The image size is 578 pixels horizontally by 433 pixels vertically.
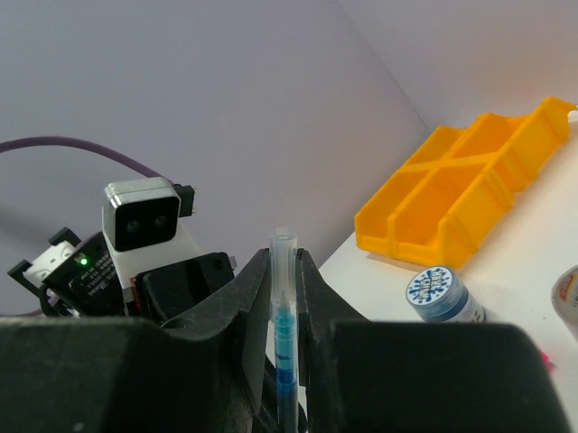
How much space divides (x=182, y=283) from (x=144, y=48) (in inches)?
26.12

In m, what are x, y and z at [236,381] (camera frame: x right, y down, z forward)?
(-0.012, 0.032, 0.068)

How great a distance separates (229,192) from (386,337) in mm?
772

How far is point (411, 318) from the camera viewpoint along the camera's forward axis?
1.617 feet

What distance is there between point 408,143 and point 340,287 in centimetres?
46.0

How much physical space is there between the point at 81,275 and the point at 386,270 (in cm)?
48.9

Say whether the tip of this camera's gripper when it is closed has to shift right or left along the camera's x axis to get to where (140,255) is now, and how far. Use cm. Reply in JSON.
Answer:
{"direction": "left", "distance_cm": 9.6}

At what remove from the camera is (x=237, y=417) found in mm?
76

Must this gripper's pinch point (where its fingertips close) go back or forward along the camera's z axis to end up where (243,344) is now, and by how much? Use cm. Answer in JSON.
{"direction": "back", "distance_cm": 7.5}

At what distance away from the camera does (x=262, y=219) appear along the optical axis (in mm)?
814

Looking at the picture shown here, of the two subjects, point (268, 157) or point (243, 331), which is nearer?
point (243, 331)

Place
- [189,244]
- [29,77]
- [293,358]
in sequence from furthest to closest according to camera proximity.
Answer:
1. [29,77]
2. [189,244]
3. [293,358]

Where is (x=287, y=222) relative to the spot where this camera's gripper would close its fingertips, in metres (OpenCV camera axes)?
(-0.016, 0.001, 0.686)

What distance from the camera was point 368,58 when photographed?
884 millimetres

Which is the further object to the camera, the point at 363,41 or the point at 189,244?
the point at 363,41

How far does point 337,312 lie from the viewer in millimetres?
84

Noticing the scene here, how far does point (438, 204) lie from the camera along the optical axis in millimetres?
607

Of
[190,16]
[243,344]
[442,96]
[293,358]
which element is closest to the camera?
[243,344]

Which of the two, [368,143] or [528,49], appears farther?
[368,143]

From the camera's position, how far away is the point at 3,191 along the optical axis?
2.098ft

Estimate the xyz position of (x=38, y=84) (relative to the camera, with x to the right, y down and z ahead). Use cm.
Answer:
(-48.3, -24.2, 65.4)

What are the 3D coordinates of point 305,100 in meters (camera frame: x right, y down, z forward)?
(0.021, -0.267, 0.834)

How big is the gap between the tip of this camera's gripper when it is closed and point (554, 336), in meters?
0.338

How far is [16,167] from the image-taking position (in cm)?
64.4

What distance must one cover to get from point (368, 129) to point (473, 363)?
0.905 metres

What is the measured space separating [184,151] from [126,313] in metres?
0.574

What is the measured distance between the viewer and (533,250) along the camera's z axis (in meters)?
0.438
